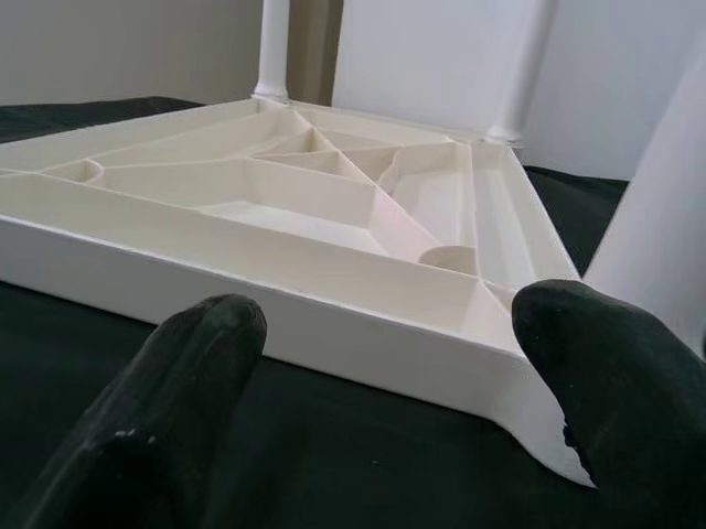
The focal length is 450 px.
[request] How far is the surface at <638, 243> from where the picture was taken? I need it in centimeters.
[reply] 12.9 cm
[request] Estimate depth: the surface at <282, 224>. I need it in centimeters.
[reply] 30.2 cm
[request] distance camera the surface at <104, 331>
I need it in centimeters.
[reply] 17.9 cm
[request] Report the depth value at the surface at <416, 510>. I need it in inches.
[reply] 5.1 in
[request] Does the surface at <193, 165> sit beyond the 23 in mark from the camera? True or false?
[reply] False
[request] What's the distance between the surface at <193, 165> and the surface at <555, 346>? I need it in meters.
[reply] 0.266 m
